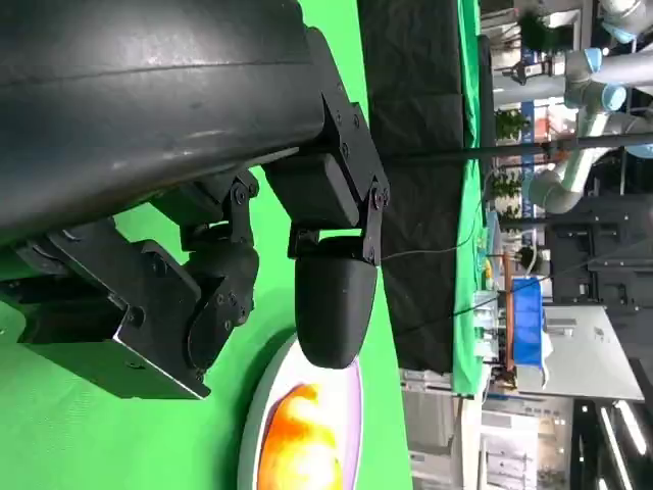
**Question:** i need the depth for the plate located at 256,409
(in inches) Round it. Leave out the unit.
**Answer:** 10

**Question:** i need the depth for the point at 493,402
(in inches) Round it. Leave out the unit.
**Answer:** 241

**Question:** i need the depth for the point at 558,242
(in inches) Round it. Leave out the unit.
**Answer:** 90

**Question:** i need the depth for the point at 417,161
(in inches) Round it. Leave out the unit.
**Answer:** 36

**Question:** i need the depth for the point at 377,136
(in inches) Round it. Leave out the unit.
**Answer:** 38

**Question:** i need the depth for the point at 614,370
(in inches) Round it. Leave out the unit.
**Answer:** 52

